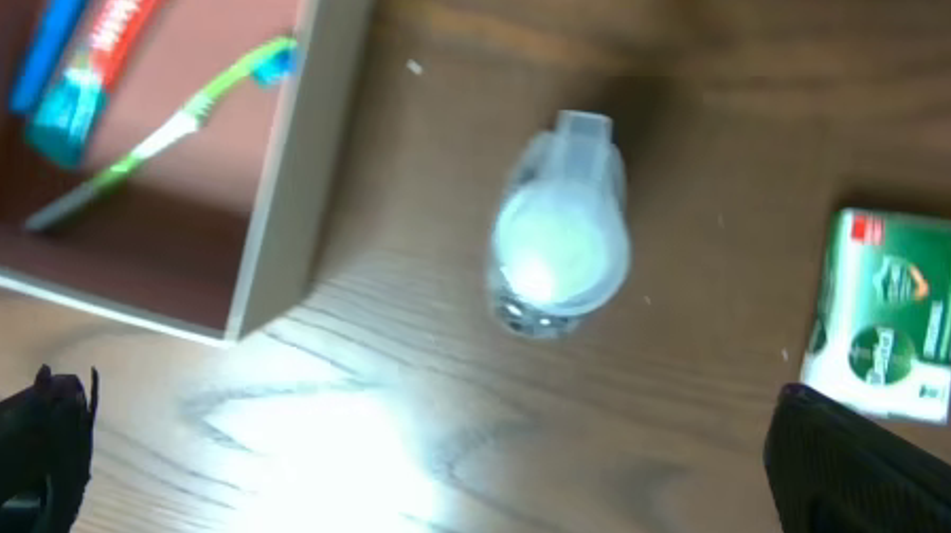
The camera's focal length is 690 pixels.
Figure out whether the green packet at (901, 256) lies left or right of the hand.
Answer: Right.
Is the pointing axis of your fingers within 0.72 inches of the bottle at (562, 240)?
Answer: No.
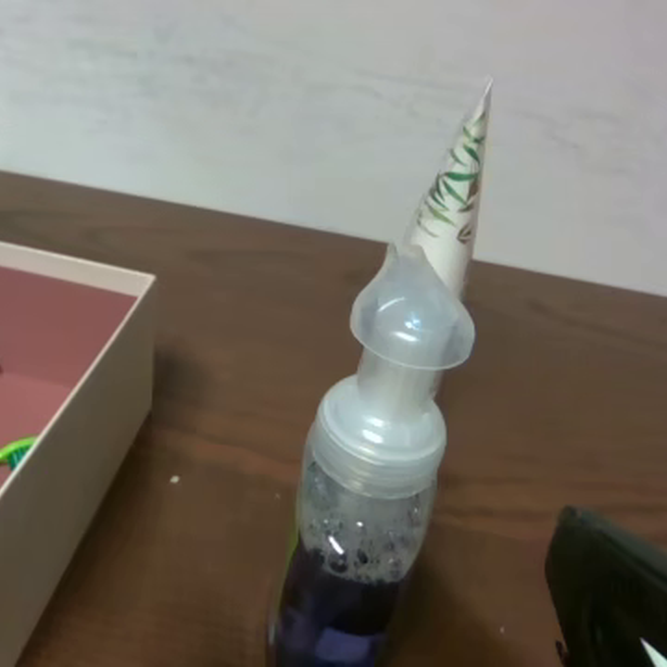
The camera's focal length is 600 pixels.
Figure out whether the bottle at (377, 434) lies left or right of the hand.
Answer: Right.
